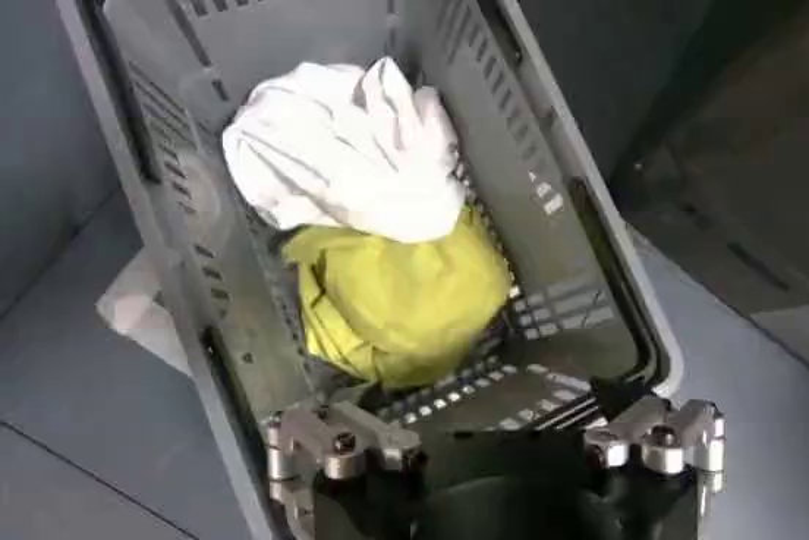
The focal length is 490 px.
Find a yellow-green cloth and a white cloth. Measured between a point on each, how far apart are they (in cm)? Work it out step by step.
Yellow-green cloth: at (402, 303), depth ~ 44.1 cm
White cloth: at (340, 141), depth ~ 44.7 cm
Gap in the image plane ~ 16.0 cm
Depth gap = 44.7 - 44.1 = 0.6 cm
Distance = sqrt(gap in the image plane**2 + depth gap**2) = sqrt(16.0**2 + 0.6**2) = 16.0 cm
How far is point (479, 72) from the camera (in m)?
0.413
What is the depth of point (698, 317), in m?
0.590
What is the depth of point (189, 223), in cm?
33.5
